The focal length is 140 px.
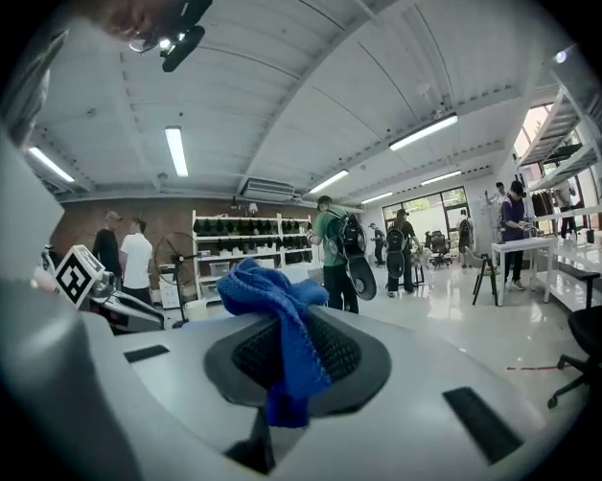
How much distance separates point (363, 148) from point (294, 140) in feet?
4.62

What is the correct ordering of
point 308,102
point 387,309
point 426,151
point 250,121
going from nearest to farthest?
point 308,102 → point 250,121 → point 387,309 → point 426,151

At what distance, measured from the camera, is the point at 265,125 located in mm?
1812

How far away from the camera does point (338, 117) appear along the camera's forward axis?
1728 millimetres

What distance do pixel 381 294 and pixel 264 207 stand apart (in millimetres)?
3627

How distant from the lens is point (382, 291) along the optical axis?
8.593 feet

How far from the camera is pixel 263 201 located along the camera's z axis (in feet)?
13.23

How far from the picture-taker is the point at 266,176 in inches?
132.56

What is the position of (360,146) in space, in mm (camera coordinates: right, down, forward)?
(1184, -1867, 2426)

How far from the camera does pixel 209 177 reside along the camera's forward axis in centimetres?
291.9

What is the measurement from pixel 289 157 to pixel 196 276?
3.11 m

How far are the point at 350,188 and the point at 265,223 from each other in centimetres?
303.3

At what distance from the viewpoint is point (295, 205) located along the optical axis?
4620mm

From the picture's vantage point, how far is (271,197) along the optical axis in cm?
401.2

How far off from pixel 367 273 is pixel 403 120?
252.0 cm

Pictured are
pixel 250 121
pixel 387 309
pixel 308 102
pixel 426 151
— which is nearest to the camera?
pixel 308 102

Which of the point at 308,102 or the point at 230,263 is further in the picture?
the point at 230,263

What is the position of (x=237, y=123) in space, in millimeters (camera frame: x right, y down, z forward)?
(-934, -1697, 1648)

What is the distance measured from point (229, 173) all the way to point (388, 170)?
156.56 inches

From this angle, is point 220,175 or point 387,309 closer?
point 387,309

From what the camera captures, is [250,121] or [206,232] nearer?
[250,121]

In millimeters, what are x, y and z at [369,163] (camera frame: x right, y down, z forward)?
(1647, -1852, 3027)

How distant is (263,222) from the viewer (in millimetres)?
3474
